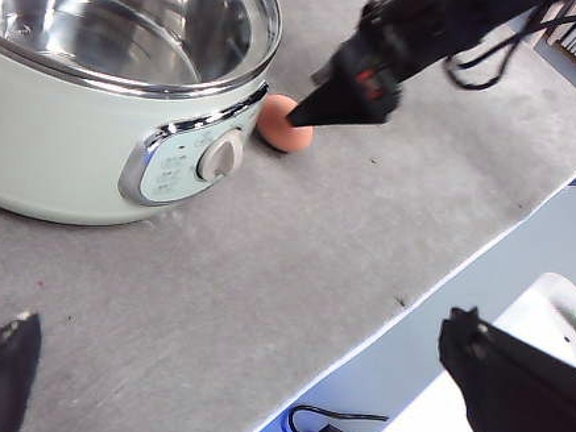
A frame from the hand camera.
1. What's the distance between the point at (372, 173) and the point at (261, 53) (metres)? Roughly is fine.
0.24 metres.
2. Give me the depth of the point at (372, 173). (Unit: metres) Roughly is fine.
0.59 metres.
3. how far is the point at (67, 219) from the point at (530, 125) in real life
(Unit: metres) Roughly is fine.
0.64 metres.
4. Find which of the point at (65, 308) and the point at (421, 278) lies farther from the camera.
The point at (421, 278).
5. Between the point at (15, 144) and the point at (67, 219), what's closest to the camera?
The point at (15, 144).
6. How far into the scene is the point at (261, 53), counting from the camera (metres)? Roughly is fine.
0.38 metres.
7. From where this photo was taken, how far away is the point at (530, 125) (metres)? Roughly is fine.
0.80 metres.
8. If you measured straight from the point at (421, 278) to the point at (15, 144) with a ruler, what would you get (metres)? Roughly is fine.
0.35 metres.
